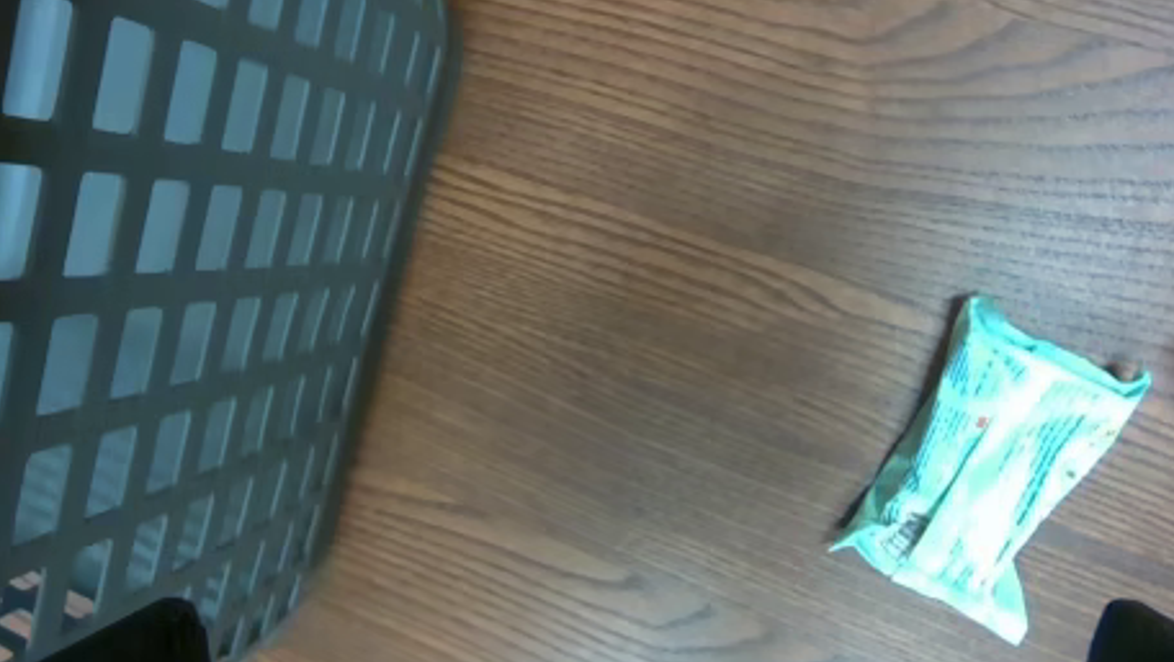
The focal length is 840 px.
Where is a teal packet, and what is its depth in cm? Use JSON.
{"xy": [1025, 413], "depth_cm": 33.9}
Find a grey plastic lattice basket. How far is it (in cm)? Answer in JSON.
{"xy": [173, 55], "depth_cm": 20.6}
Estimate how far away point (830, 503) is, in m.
0.377
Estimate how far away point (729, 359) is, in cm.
38.1
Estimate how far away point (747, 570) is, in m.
0.389
